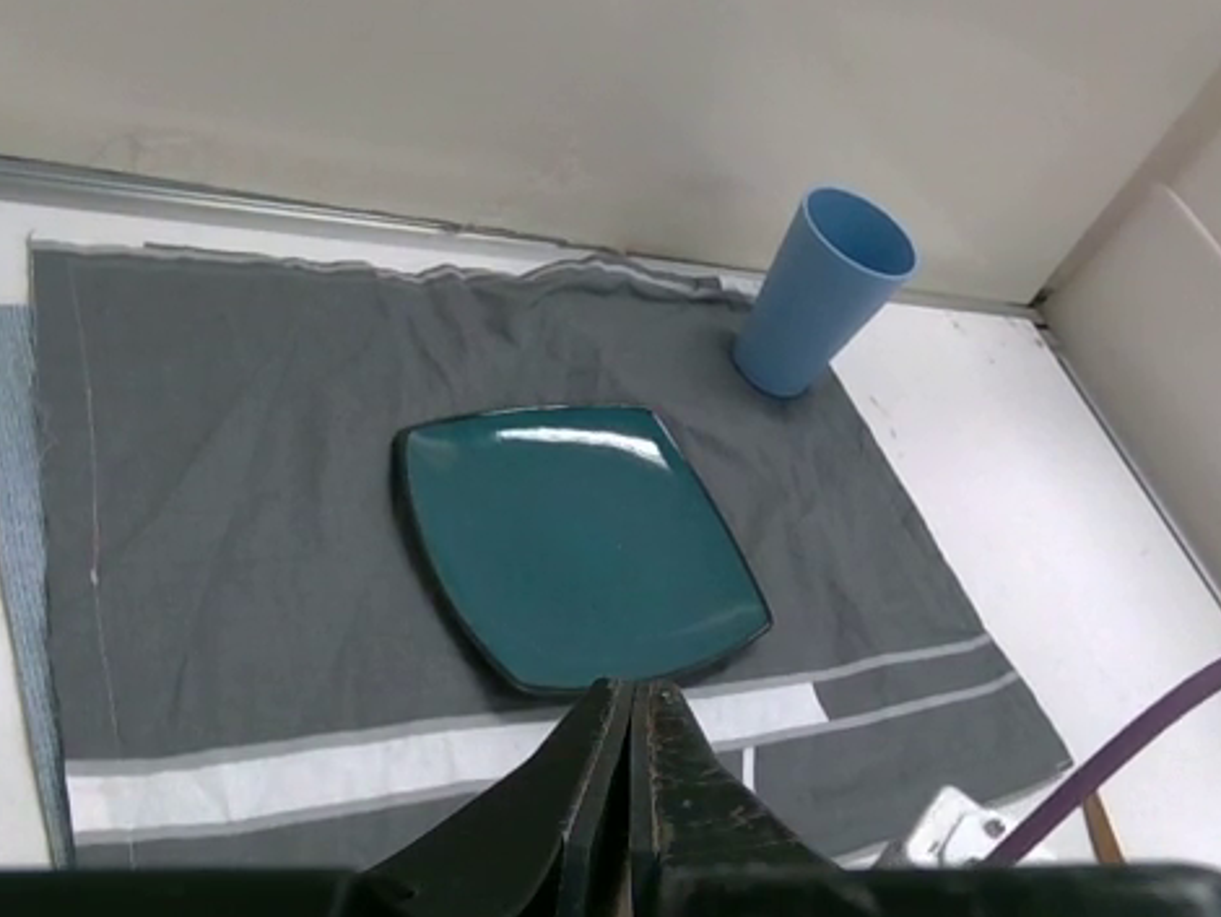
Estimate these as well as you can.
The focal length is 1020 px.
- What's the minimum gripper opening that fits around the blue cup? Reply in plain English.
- About 0.072 m.
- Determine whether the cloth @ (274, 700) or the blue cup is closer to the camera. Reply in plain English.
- I'd say the cloth.
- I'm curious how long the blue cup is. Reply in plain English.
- Around 0.140 m, longest side.
